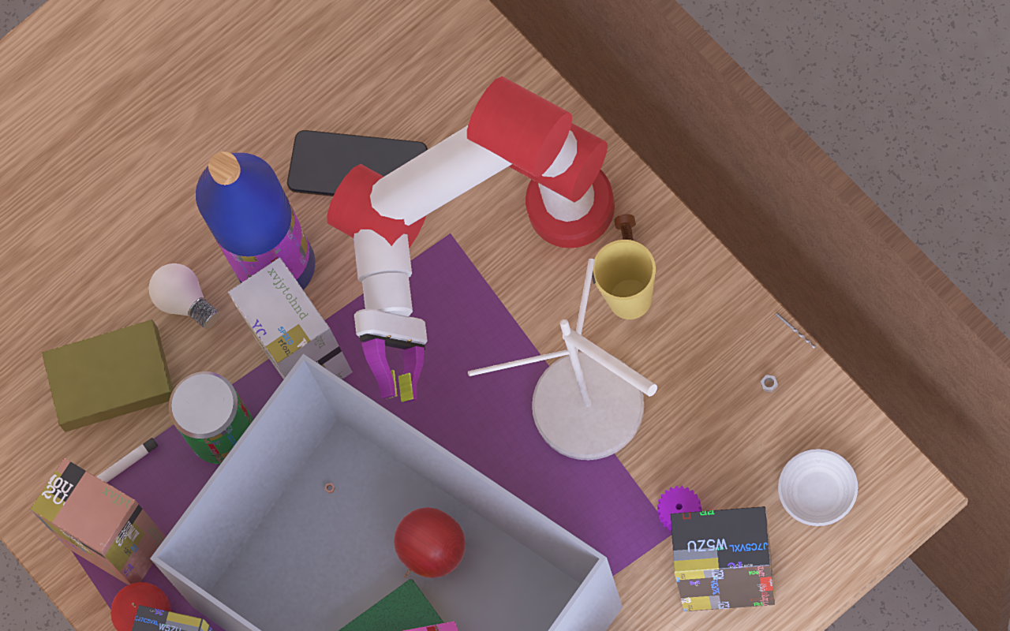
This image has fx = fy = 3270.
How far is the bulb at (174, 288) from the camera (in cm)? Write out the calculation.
Actual size ≈ 7.1 cm
Edges: (150, 278), (211, 304)
Size in pixels = √((211 − 150)² + (304 − 278)²) = 66 px
Distance = focal length × actual size ÷ size in pixels = 3270 × 7.1 ÷ 66 = 351.8 cm
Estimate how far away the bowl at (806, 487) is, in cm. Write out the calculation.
Actual size ≈ 8.3 cm
Edges: (778, 487), (857, 487)
Size in pixels = 857 − 778 = 79 px
Distance = focal length × actual size ÷ size in pixels = 3270 × 8.3 ÷ 79 = 343.6 cm
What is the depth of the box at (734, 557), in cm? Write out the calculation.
Actual size ≈ 9.6 cm
Edges: (674, 562), (770, 555)
Size in pixels = √((770 − 674)² + (562 − 555)²) = 96 px
Distance = focal length × actual size ÷ size in pixels = 3270 × 9.6 ÷ 96 = 327.0 cm
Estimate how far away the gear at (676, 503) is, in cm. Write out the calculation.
Actual size ≈ 4.4 cm
Edges: (658, 515), (694, 493)
Size in pixels = √((694 − 658)² + (515 − 493)²) = 42 px
Distance = focal length × actual size ÷ size in pixels = 3270 × 4.4 ÷ 42 = 342.6 cm
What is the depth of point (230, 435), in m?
3.47
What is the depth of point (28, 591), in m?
4.50
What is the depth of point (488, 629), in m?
3.45
